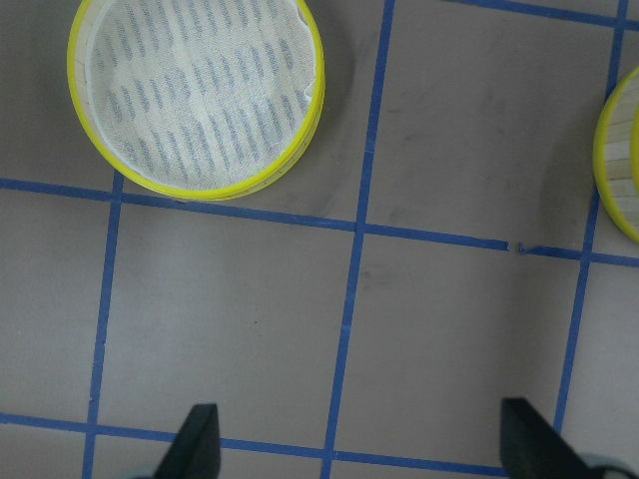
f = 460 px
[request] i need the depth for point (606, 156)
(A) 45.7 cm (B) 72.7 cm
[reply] (A) 45.7 cm
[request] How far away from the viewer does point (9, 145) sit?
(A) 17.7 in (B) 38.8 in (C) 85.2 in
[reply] (A) 17.7 in
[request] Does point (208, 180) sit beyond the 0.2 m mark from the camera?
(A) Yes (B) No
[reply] (A) Yes
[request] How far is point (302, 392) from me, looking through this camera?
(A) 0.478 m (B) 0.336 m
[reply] (A) 0.478 m
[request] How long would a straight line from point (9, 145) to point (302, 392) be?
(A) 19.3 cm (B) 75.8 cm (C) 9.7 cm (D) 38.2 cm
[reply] (D) 38.2 cm
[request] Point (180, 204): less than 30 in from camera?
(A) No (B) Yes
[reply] (B) Yes
